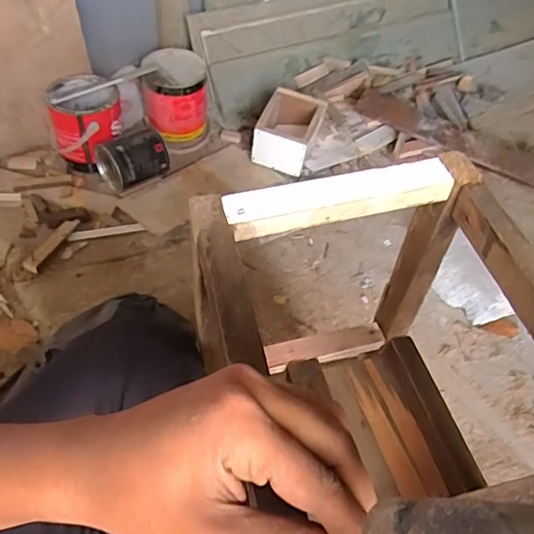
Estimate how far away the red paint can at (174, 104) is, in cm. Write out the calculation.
Edges: (174, 47), (178, 149)
Actual size ≈ 24.4 cm
Apparent size = √((178 − 174)² + (149 − 47)²) = 102 px
Focal length ≈ 530 px
Distance from the camera = focal length × actual size / apparent size = 530 × 24.4 / 102 = 126.8 cm
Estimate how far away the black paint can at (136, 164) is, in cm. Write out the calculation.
Edges: (99, 173), (165, 144)
Actual size ≈ 15.6 cm
Apparent size = √((165 − 99)² + (173 − 144)²) = 72 px
Distance from the camera = focal length × actual size / apparent size = 530 × 15.6 / 72 = 114.8 cm
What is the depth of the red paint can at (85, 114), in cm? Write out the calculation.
Edges: (83, 74), (83, 172)
Actual size ≈ 21.7 cm
Apparent size = 172 − 74 = 98 px
Distance from the camera = focal length × actual size / apparent size = 530 × 21.7 / 98 = 117.4 cm
